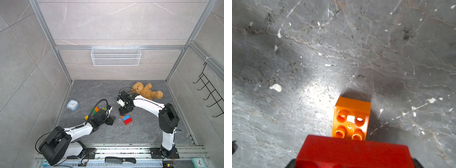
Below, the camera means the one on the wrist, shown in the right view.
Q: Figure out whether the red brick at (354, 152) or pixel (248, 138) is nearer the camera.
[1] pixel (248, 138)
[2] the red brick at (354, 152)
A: 2
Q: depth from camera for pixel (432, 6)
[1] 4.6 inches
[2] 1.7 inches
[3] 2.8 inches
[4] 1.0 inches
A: 1
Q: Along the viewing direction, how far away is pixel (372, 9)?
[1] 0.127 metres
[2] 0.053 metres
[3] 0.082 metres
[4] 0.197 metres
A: 1
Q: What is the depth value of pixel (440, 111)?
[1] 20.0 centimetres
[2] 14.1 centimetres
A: 2
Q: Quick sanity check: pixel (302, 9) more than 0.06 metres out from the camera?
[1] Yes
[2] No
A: 1
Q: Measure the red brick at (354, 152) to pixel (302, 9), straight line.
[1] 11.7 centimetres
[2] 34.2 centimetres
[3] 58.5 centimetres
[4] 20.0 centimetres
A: 1
